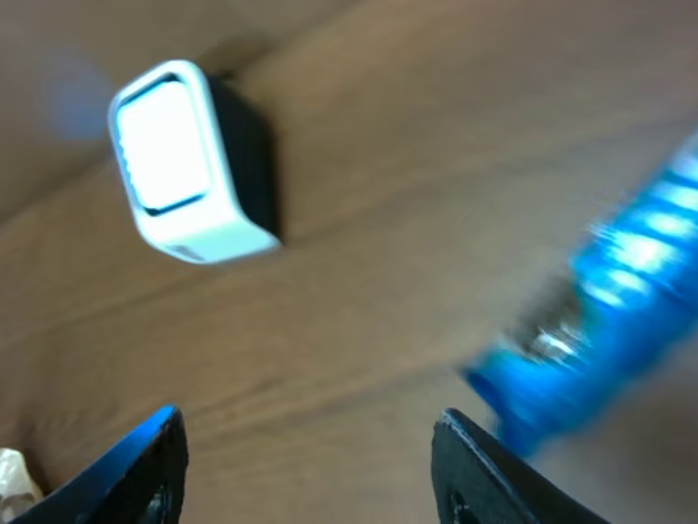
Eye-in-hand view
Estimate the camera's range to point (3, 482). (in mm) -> Approximately 429 millimetres
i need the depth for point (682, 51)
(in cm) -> Approximately 24.1 centimetres
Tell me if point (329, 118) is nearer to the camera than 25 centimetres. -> Nope
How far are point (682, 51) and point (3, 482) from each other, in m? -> Approximately 0.619 metres
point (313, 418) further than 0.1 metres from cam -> Yep
